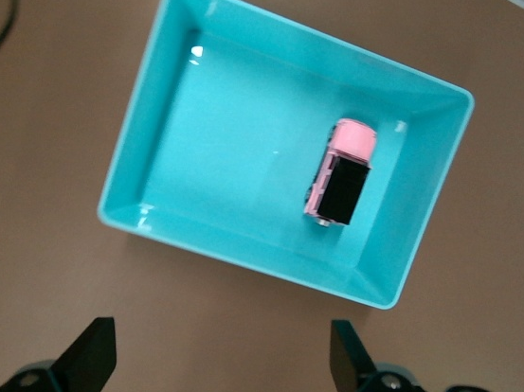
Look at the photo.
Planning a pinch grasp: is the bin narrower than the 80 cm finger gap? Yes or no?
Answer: yes
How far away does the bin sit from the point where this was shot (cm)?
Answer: 39.6
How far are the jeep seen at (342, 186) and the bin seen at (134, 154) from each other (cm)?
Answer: 23.6
